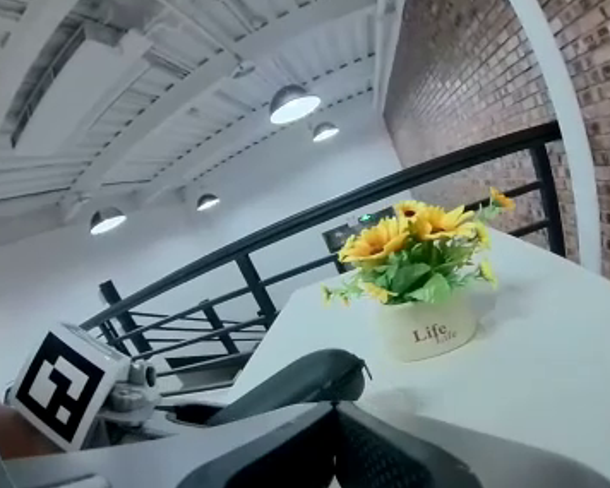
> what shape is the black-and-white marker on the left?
The marker is square.
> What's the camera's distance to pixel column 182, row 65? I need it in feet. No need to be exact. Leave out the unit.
8
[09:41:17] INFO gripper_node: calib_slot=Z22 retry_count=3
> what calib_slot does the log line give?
The calib_slot is Z22.
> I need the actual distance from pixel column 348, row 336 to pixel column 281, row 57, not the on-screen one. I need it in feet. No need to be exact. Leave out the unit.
13
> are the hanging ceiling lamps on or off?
The hanging lamps are on.
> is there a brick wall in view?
Yes, there's a brick wall on the right side.
